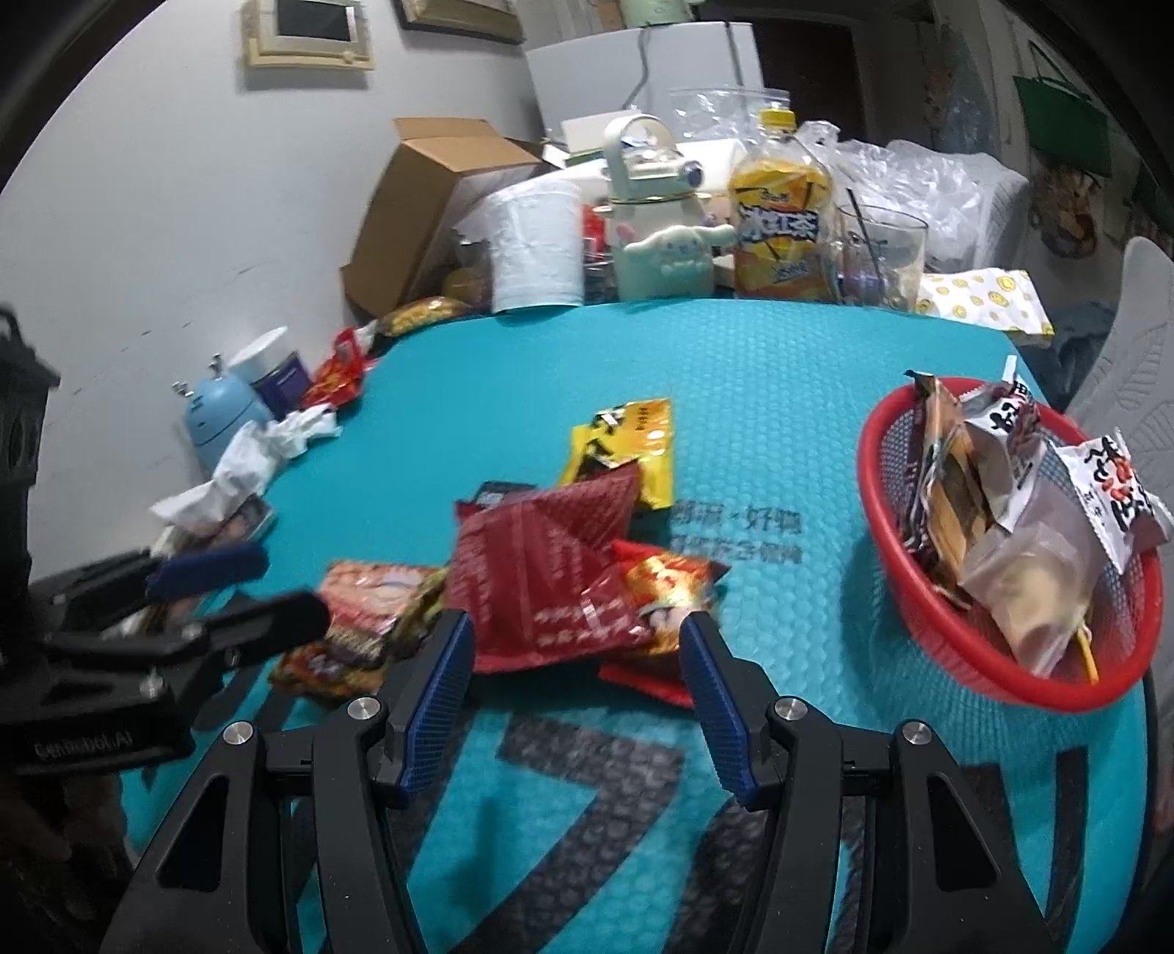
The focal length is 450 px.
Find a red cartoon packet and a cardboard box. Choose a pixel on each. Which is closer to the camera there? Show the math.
Red cartoon packet: pixel (536, 577), depth ≈ 17.0 cm
Cardboard box: pixel (446, 164), depth ≈ 36.1 cm
Comparison: 17.0 < 36.1
Closer to the camera: red cartoon packet
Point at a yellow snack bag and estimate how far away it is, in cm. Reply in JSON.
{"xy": [637, 428], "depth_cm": 22.8}
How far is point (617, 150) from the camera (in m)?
0.283
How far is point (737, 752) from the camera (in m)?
0.070
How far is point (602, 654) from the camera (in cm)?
15.2
